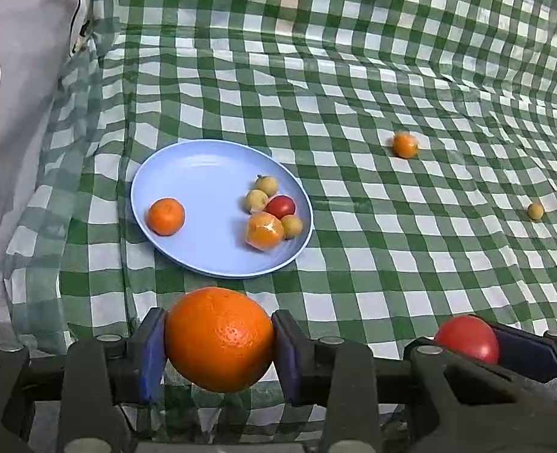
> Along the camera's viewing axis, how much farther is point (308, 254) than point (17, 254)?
by 0.137 m
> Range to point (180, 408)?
It's 0.361 m away.
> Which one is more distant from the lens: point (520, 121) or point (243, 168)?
Point (520, 121), by depth.
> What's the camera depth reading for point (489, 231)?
It's 0.585 m away.
